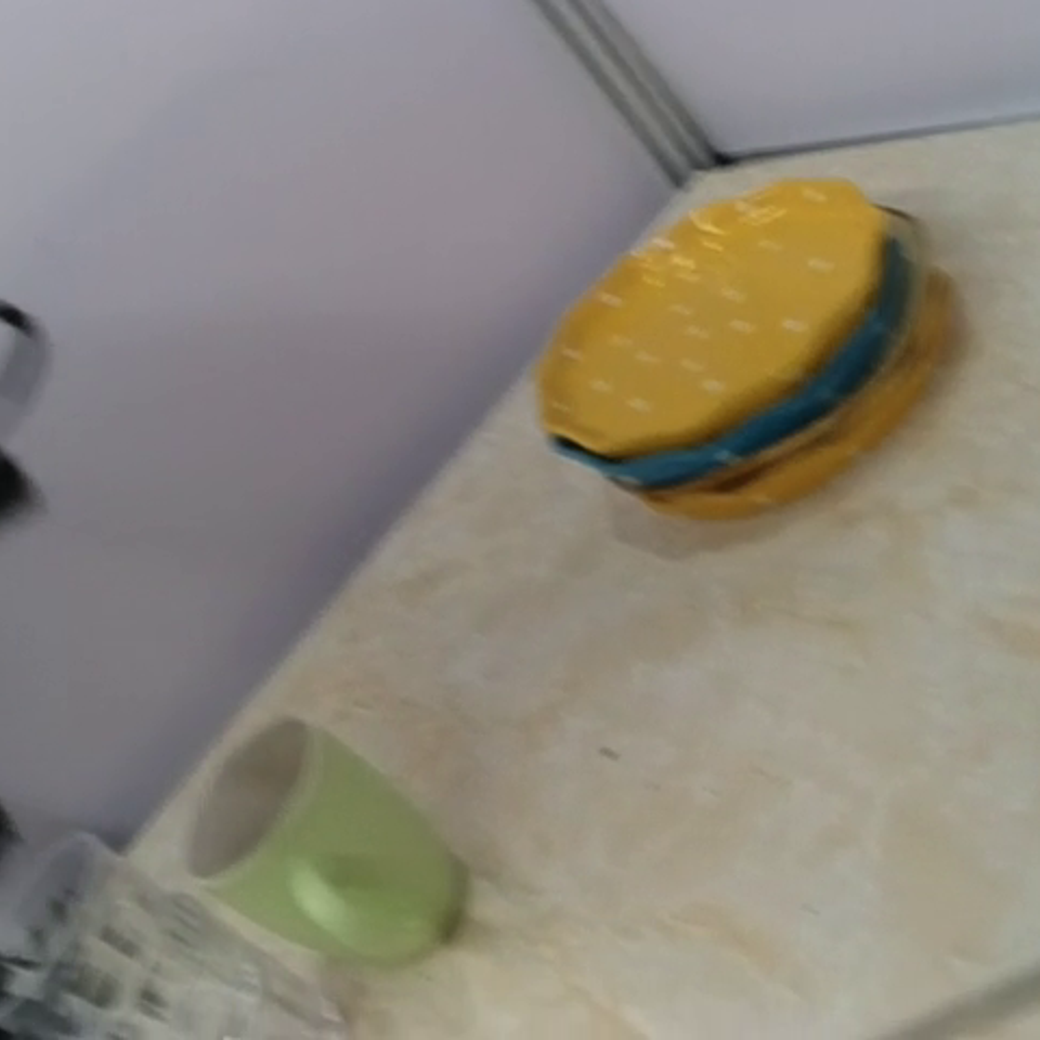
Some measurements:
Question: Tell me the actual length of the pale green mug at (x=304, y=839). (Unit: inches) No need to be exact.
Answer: 5

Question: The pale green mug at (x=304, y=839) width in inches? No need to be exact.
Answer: 3

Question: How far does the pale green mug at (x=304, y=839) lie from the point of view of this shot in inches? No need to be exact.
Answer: 16

